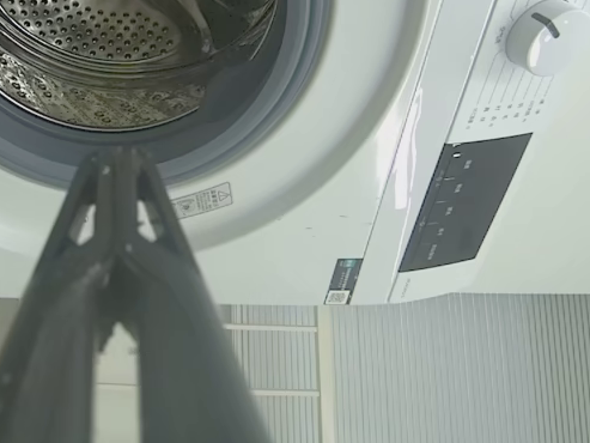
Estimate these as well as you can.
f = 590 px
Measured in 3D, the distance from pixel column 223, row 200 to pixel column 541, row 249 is 36 cm.
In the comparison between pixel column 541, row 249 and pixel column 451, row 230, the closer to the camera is pixel column 451, row 230.
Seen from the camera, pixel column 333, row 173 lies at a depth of 54 cm.
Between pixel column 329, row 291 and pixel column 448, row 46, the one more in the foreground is pixel column 448, row 46.
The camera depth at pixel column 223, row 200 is 56 cm.
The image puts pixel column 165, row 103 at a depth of 54 cm.
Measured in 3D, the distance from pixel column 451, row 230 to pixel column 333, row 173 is 15 cm.
